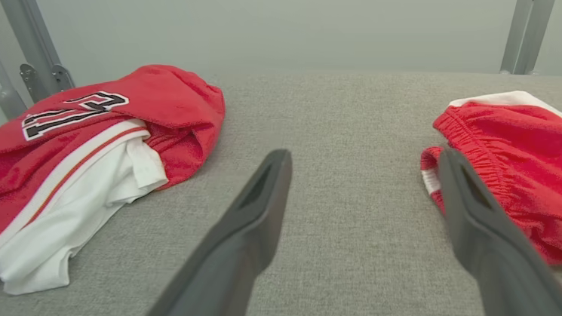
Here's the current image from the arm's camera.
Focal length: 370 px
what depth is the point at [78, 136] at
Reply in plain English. Looks like 297 millimetres.
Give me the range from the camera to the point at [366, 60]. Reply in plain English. About 769 millimetres.
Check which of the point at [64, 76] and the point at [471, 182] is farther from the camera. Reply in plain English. It's the point at [64, 76].
